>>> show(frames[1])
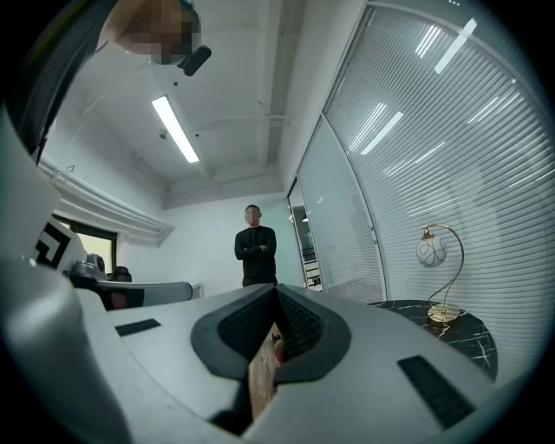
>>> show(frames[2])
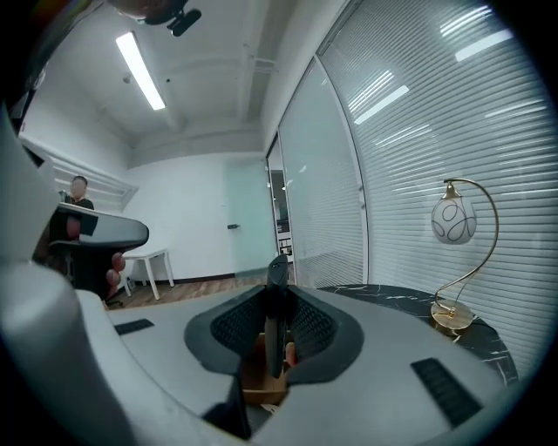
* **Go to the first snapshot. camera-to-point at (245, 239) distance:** 151 centimeters
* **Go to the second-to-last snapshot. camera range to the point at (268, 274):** 142 centimeters
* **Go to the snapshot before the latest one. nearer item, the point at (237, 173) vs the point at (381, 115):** the point at (381, 115)
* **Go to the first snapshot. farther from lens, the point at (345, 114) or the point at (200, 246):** the point at (200, 246)
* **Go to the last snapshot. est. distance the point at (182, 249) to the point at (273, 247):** 184 centimeters
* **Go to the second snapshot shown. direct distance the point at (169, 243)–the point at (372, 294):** 311 centimeters
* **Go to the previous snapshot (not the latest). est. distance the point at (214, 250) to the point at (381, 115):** 323 centimeters
